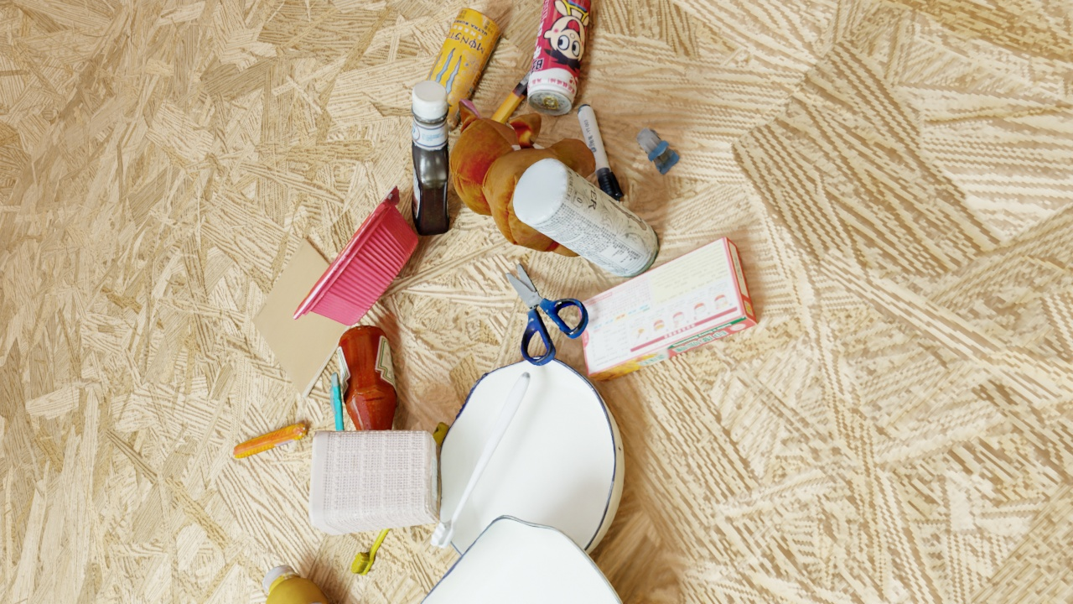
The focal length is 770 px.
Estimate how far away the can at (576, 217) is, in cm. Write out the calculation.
Opposite edges: (520, 178), (655, 259)
True size across the view ≈ 13.8 cm
Size in the image = √((655 − 520)² + (259 − 178)²) = 157 px
Distance from the camera = focal length × true size / size in the image = 770 × 13.8 / 157 = 67.7 cm
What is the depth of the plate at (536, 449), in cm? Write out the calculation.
Opposite edges: (554, 359), (554, 528)
True size across the view ≈ 15.4 cm
Size in the image = 528 − 359 = 169 px
Distance from the camera = focal length × true size / size in the image = 770 × 15.4 / 169 = 70.2 cm
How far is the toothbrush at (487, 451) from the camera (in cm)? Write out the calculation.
Opposite edges: (525, 372), (437, 547)
True size across the view ≈ 17.8 cm
Size in the image = √((525 − 437)² + (547 − 372)²) = 196 px
Distance from the camera = focal length × true size / size in the image = 770 × 17.8 / 196 = 69.9 cm
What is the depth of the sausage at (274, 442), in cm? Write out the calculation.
Opposite edges: (233, 452), (308, 427)
True size across the view ≈ 10.4 cm
Size in the image = √((308 − 233)² + (452 − 427)²) = 79 px
Distance from the camera = focal length × true size / size in the image = 770 × 10.4 / 79 = 101.4 cm
